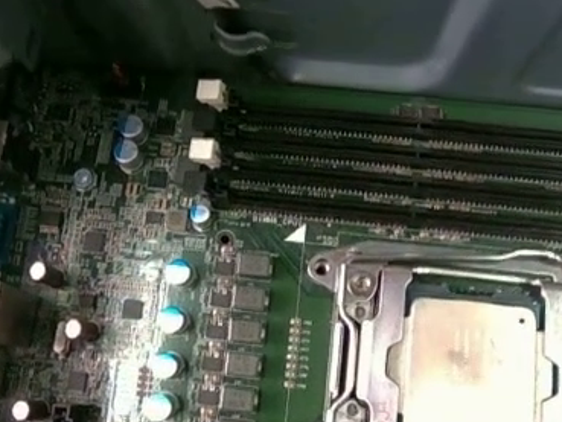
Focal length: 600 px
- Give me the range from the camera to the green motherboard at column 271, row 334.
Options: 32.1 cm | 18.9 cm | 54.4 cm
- 18.9 cm
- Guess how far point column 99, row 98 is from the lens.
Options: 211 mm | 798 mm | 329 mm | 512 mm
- 211 mm
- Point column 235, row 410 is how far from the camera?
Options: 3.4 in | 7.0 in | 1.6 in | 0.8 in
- 7.0 in
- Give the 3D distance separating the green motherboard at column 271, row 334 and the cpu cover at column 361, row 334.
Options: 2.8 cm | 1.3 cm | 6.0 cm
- 2.8 cm
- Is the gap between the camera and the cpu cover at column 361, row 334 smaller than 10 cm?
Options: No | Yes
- No
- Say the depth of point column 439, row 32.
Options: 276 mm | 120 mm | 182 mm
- 182 mm
